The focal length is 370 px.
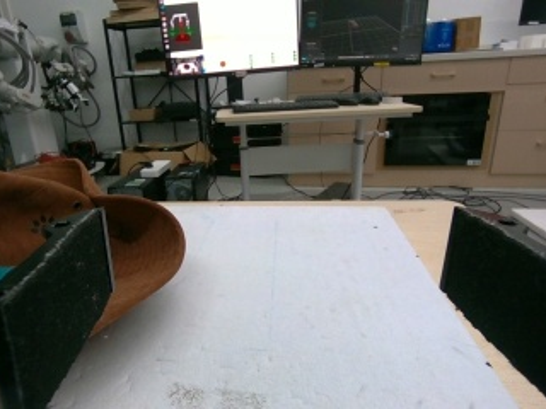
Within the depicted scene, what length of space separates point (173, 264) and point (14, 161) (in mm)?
2955

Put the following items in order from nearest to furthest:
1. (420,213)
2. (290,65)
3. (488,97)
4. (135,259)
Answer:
(135,259)
(420,213)
(290,65)
(488,97)

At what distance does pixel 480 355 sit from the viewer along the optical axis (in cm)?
23.1

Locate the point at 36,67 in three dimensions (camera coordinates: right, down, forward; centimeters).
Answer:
(-173.2, -101.0, 254.3)

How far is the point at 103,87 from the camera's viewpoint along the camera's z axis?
3088 mm

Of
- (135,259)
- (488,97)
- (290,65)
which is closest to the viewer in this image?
(135,259)

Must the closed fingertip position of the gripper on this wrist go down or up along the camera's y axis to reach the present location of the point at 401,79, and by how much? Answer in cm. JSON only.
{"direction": "up", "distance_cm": 78.9}

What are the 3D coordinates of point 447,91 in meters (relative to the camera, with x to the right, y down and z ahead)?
(1.070, -0.700, 2.392)

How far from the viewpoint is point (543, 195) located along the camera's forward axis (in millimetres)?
2427

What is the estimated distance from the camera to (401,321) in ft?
0.855

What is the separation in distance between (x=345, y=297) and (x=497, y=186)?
8.722ft

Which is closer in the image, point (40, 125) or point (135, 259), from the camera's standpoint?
point (135, 259)

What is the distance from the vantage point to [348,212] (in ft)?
1.479

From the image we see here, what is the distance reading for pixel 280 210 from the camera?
0.459m

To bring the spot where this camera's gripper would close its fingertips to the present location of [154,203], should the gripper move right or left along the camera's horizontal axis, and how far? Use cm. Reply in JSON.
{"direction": "left", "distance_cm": 10.3}

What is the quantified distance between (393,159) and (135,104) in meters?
2.190

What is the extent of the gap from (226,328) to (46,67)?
10.522 ft

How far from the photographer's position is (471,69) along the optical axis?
7.681 feet

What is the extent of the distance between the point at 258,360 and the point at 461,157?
8.717 feet

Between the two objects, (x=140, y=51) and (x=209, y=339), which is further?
(x=140, y=51)

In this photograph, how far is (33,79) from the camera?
2.478 meters

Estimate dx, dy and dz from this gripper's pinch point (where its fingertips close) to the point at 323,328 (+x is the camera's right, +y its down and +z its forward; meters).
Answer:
(0.036, 0.075, 0.141)

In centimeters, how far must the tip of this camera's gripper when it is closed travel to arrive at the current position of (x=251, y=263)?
23.0

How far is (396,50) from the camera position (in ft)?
5.554

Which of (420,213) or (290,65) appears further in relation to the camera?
(290,65)

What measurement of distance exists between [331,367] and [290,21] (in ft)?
5.385

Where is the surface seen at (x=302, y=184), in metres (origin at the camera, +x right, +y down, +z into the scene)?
(0.209, -0.142, 2.724)
